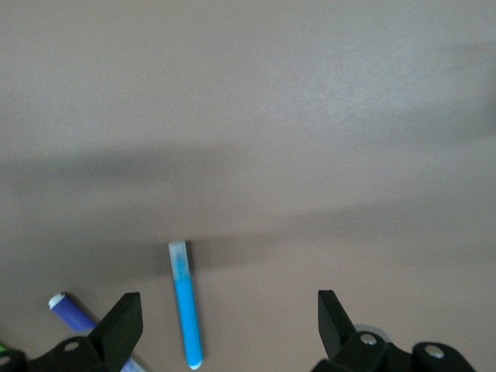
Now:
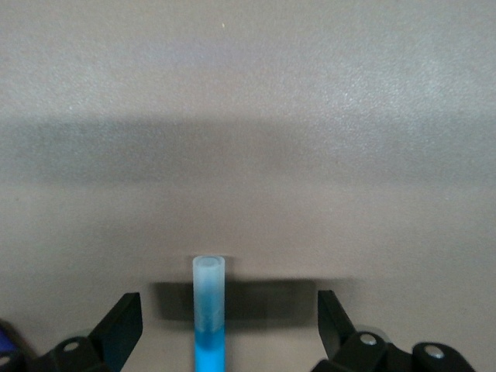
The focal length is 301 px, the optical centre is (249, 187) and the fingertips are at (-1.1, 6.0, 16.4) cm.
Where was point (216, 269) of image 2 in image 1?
[181, 246]
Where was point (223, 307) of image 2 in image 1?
[187, 266]
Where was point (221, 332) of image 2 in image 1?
[188, 280]
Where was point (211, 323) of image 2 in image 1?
[182, 275]
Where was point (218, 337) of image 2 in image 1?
[187, 282]
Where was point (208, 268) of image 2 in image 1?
[177, 246]
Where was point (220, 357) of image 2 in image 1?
[190, 295]
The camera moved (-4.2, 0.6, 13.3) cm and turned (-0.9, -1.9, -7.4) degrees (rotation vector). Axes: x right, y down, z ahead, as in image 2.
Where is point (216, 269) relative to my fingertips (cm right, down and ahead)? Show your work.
In image 1: (181, 246)
Lens distortion: small, but the point shifts too little to triangulate reliably
Depth ≈ 14.6 cm
Right of the camera = (x - centre x) * depth / focal length = (216 - 249) * 14.6 / 301 = -1.6 cm
Down from the camera = (y - centre y) * depth / focal length = (269 - 187) * 14.6 / 301 = 4.0 cm
Offset = (right, down, depth) - fingertips = (-1.6, 4.0, 14.6) - (-1.1, 6.0, 16.4) = (-0.5, -2.0, -1.8) cm
Between the fingers? no
